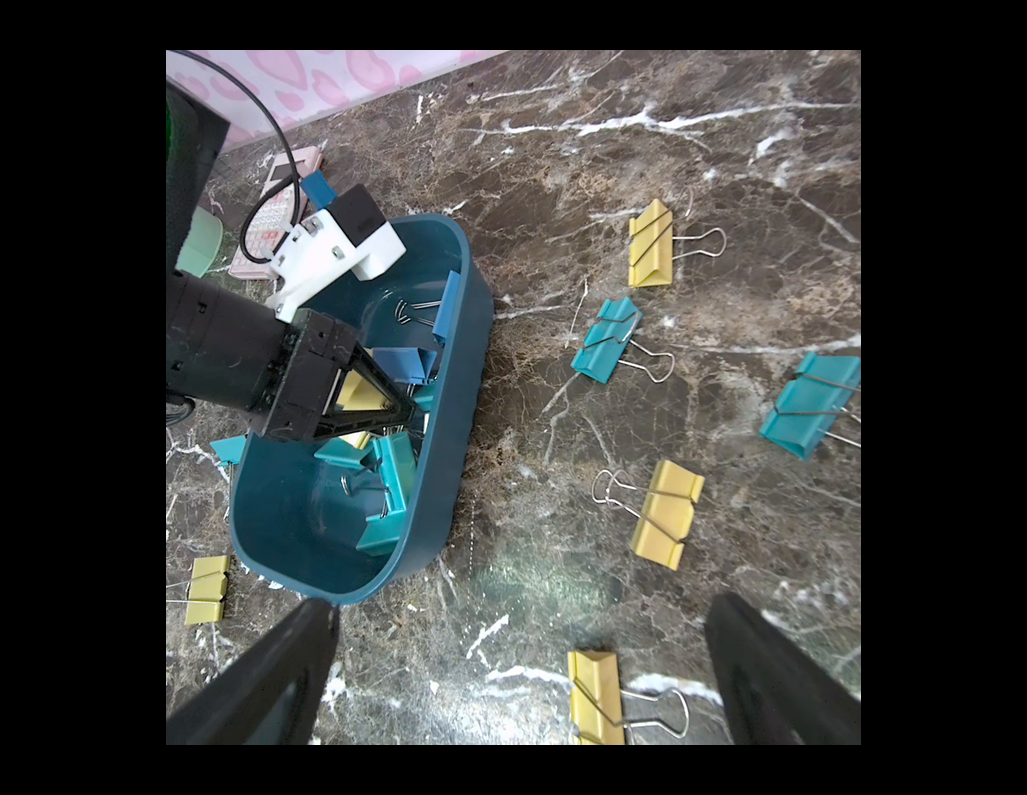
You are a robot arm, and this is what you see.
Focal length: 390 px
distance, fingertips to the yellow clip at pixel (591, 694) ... 14.7 cm.
